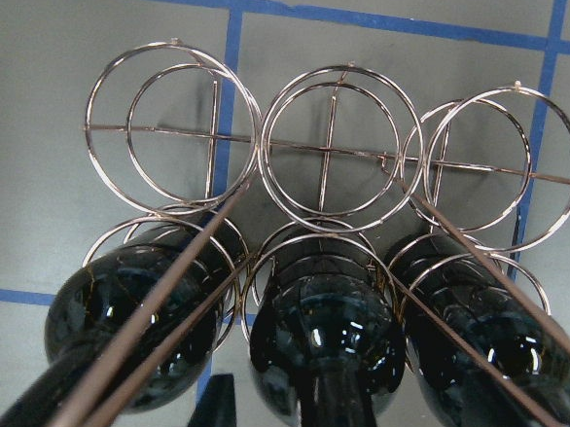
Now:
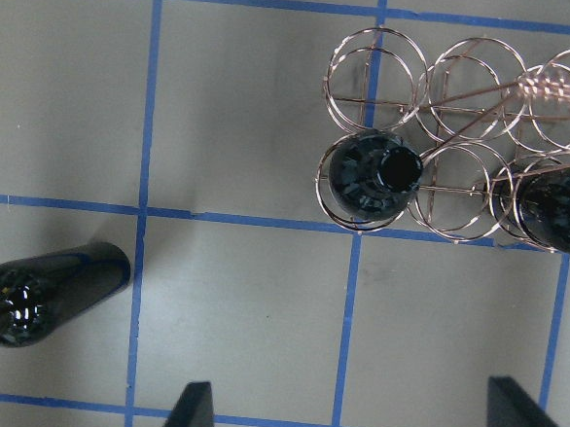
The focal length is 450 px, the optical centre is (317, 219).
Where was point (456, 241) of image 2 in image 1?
hidden
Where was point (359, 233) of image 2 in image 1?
hidden
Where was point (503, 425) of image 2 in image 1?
on the gripper
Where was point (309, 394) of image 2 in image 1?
out of view
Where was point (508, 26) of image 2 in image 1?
[424, 32]
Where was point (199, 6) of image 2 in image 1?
out of view
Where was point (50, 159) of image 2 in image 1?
out of view
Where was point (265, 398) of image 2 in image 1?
out of view
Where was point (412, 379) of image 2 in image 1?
out of view
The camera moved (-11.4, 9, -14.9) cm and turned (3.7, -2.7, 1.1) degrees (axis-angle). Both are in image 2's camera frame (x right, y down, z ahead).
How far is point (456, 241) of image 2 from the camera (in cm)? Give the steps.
In image 1: hidden, so can't triangulate
Depth by eye: about 50.3 cm
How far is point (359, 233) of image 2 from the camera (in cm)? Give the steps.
In image 1: hidden, so can't triangulate
Depth by eye: about 50.8 cm
